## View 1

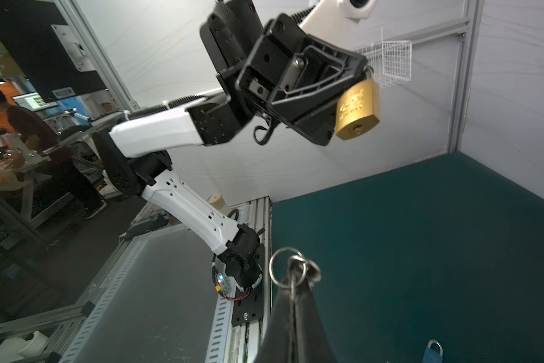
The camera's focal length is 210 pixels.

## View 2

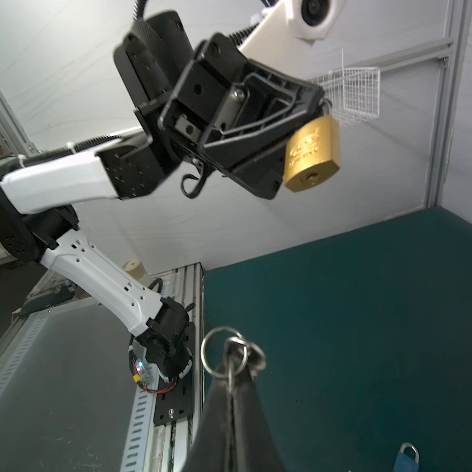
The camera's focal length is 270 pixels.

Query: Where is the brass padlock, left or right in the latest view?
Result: Right.
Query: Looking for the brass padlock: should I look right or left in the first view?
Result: Right.
